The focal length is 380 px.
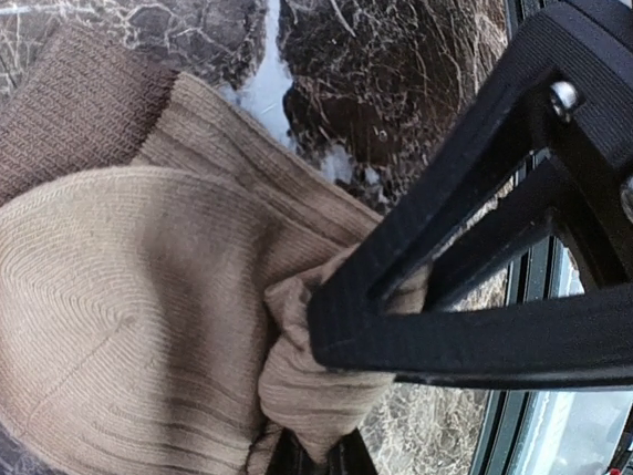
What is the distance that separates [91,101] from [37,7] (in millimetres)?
29

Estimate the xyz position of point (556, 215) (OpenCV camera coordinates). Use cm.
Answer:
(4.7, -0.4, 6.4)

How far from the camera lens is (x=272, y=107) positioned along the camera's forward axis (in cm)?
9.0

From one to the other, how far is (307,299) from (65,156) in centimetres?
6.0

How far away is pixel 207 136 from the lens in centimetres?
7.7

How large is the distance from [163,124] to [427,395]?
0.127 metres

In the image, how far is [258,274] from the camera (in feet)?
0.275

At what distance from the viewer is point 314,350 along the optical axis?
0.244 feet

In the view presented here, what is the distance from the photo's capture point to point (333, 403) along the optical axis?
0.076 metres

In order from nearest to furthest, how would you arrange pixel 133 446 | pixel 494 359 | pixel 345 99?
pixel 494 359, pixel 133 446, pixel 345 99

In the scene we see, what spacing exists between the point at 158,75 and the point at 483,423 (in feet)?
0.630

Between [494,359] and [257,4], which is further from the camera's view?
[257,4]

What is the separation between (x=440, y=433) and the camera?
0.142 metres

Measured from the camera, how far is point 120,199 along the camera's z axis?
0.213 ft

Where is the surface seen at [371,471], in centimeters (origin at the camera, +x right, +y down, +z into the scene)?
(1.0, 4.4, 6.2)

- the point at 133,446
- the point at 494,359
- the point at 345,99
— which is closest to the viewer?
the point at 494,359

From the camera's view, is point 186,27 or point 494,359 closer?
point 494,359

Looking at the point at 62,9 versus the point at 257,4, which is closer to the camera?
the point at 62,9

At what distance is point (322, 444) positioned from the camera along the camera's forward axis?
7.4 centimetres

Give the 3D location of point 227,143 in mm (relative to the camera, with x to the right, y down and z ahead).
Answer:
(-19, -20, 80)

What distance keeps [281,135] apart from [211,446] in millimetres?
79

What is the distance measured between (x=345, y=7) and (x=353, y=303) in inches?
3.31

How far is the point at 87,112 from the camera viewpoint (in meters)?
0.067
